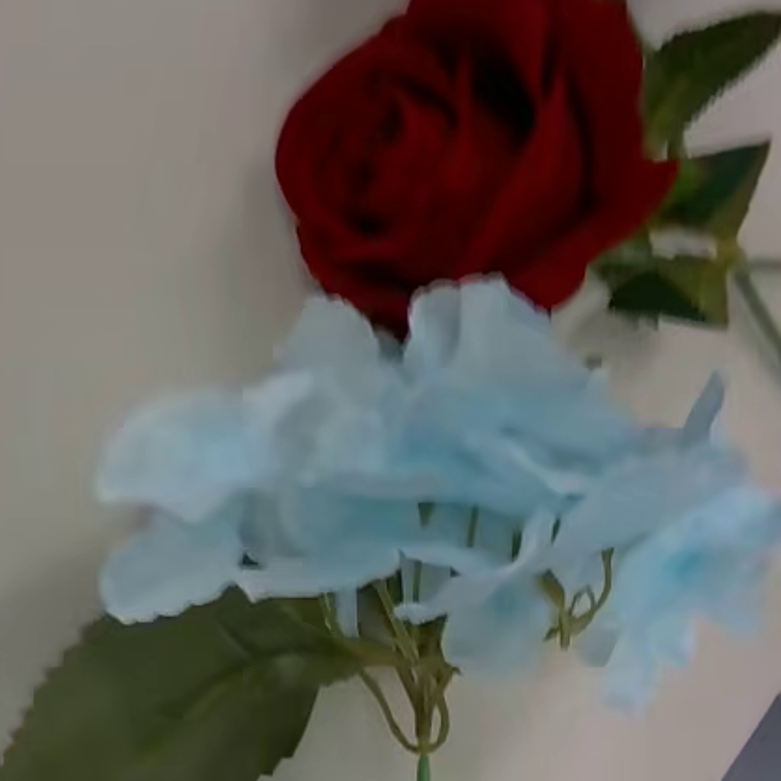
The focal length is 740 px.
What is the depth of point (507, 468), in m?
0.124
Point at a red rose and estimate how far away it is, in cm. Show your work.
Pixel: (518, 116)
Opposite edges: (287, 201), (639, 92)
Span in pixels = √((639 - 287)² + (201 - 92)²) = 368 px
Real span ≈ 7.6 cm
Depth = focal length · real span / span in pixels = 740 · 7.6 / 368 = 15.3 cm
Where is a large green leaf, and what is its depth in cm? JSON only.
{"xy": [682, 79], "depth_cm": 20.7}
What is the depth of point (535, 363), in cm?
13.2
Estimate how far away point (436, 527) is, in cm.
13.1
